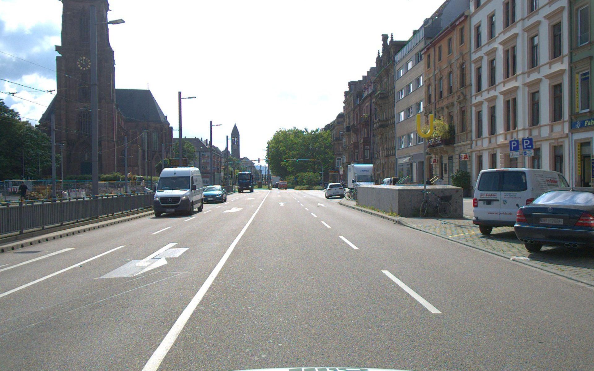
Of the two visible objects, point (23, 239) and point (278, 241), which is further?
point (23, 239)

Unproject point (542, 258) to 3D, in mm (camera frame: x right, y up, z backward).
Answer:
(5106, -1537, -10591)

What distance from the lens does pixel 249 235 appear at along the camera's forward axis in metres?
15.2

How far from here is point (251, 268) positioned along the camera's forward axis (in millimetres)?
9149

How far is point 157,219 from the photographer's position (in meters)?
26.1

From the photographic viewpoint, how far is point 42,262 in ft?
36.3

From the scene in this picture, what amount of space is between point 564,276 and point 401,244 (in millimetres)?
4985

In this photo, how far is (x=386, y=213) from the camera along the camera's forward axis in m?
24.8

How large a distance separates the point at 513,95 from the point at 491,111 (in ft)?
12.2

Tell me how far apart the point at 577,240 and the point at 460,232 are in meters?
5.70

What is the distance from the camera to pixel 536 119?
3217 cm

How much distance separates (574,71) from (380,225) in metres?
16.6

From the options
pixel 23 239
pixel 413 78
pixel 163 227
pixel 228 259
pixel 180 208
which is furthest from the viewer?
pixel 413 78

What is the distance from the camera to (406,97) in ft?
206

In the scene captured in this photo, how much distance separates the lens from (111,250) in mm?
12731

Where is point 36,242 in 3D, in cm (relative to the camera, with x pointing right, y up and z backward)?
(-784, -168, -1474)

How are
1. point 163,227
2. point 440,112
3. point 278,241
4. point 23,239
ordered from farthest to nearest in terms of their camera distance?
point 440,112 > point 163,227 > point 23,239 > point 278,241

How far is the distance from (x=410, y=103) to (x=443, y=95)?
12244mm

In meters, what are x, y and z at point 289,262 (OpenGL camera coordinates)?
(-0.25, -1.52, -9.87)

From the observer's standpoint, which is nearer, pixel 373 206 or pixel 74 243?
pixel 74 243

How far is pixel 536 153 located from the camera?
106 ft

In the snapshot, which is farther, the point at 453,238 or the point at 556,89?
the point at 556,89

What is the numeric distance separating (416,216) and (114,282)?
672 inches
